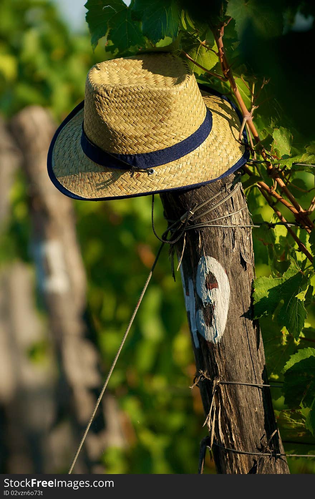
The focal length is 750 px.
Query: need distance the spot at pixel 242,272 to the hat crown near 141,103
Give it in m.
Result: approximately 0.34 metres
Query: need distance the spot at pixel 294,106 to the straw hat near 144,132
Give it in m.
Result: approximately 0.48 metres
Query: need distance the spot at pixel 106,95 to the spot at pixel 227,136
Give it in m.
Result: approximately 0.22 metres
